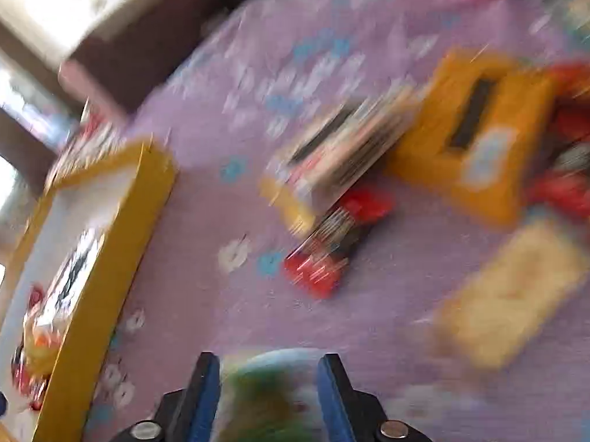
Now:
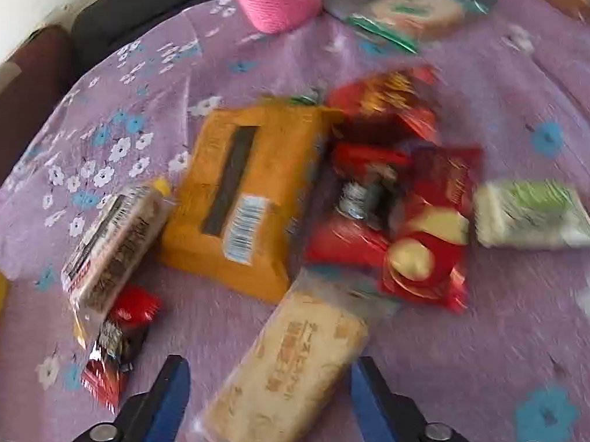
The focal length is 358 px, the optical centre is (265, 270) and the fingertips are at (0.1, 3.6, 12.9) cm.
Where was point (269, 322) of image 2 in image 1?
[505, 244]
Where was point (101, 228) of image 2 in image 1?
[331, 126]
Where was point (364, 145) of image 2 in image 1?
[580, 118]
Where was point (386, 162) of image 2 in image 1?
out of view
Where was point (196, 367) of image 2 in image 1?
[423, 271]
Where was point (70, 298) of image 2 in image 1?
[300, 182]
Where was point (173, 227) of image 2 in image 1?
[413, 140]
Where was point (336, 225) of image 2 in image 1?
[560, 177]
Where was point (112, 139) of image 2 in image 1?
[316, 53]
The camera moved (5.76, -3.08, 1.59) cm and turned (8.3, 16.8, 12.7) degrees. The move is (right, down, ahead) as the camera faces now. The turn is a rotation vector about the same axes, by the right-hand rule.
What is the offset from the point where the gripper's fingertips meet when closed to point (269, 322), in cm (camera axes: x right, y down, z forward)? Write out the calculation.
In image 1: (505, 244)
Lens distortion: too large to triangulate
Estimated depth ≈ 12.9 cm
Right of the camera = (x - centre x) · depth / focal length = (269 - 265) · 12.9 / 358 = 0.1 cm
Down from the camera = (y - centre y) · depth / focal length = (322 - 270) · 12.9 / 358 = 1.9 cm
From the fingertips = (right, down, depth) - fingertips = (0.1, 1.9, 12.9) - (0.1, 3.6, 12.9) = (0.0, -1.7, 0.0) cm
Between the fingers? maybe
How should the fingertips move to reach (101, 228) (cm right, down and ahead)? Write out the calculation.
In image 1: (331, 126)
Lens distortion: too large to triangulate
Estimated depth ≈ 19.2 cm
Right of the camera ≈ -9.6 cm
Down from the camera ≈ -2.5 cm
From the fingertips = (right, down, depth) - fingertips = (-9.6, -2.5, 19.2) - (0.1, 3.6, 12.9) = (-9.7, -6.1, 6.3) cm
Between the fingers? no
